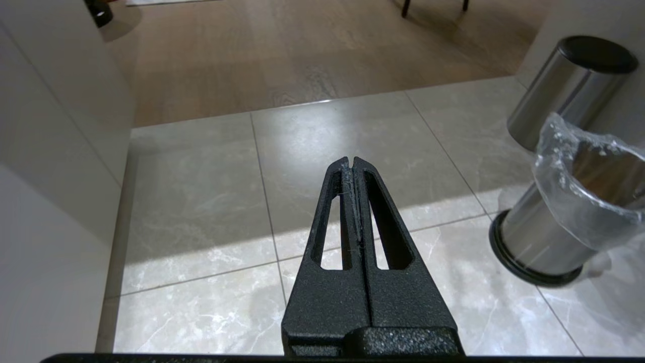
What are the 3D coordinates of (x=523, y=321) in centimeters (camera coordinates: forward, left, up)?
(76.4, -46.7, -31.8)

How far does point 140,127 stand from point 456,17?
1.713 metres

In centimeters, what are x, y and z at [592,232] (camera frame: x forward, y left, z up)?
(61.4, -50.5, -8.8)

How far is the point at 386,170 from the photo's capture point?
40.33 inches

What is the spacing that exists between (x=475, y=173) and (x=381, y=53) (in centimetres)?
80.8

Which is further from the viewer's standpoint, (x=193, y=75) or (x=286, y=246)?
(x=193, y=75)

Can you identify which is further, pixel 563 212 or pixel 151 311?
pixel 151 311

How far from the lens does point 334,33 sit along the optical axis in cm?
169.4

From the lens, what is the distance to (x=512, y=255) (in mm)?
844

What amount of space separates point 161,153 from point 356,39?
3.620 feet

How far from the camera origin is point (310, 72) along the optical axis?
144.6cm

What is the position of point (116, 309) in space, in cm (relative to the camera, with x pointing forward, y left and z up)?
(75.7, 48.1, -28.8)

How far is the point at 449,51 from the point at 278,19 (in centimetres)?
91.1

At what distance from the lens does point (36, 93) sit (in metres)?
0.574

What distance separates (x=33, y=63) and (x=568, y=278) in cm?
123.2

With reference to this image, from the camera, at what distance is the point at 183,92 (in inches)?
52.63

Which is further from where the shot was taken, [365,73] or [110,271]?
[365,73]

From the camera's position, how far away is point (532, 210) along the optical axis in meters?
0.754

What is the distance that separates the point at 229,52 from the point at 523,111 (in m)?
1.267

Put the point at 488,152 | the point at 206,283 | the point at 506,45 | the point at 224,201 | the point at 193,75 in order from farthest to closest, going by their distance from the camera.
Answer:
the point at 506,45
the point at 193,75
the point at 488,152
the point at 224,201
the point at 206,283

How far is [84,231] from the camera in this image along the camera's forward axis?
25.47 inches

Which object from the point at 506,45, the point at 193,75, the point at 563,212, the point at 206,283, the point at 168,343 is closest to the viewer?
the point at 563,212

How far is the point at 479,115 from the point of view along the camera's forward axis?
1.255 meters
